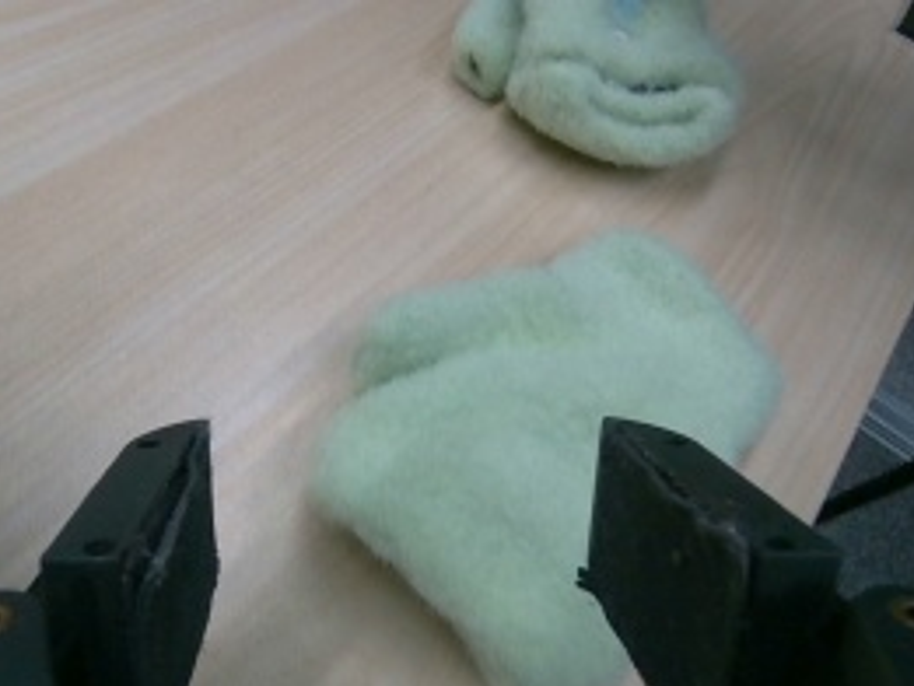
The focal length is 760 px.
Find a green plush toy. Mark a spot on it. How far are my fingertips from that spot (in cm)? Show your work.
Where the fingertips would meet: at (411, 470), depth ~ 11.4 cm
Green plush toy: at (611, 71), depth ~ 21.5 cm
Ahead = object depth - fingertip depth = 21.5 - 11.4 = 10.1 cm
Right of the fingertips ~ 6.5 cm
Down from the fingertips ~ -10.7 cm
Total distance = sqrt(ahead**2 + right**2 + down**2) = sqrt(10.1**2 + 6.5**2 + (-10.7)**2) = 16.1 cm
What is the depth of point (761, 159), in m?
0.246
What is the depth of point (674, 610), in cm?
8.4
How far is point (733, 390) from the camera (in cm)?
19.0
